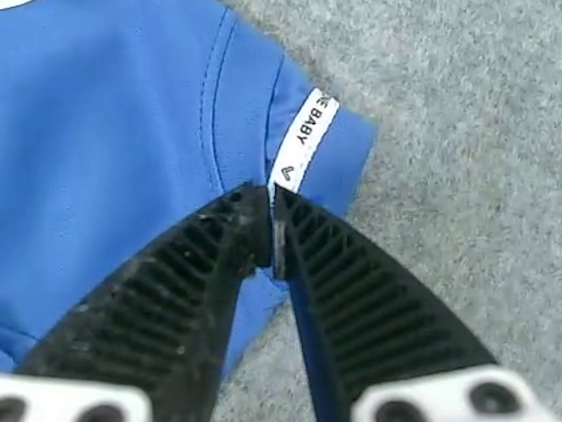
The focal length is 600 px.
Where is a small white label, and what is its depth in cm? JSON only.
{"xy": [303, 140], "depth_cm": 20.1}
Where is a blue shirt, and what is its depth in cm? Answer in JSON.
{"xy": [47, 102], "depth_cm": 19.2}
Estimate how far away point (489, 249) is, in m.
0.258
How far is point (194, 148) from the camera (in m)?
0.197
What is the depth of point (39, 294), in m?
0.191
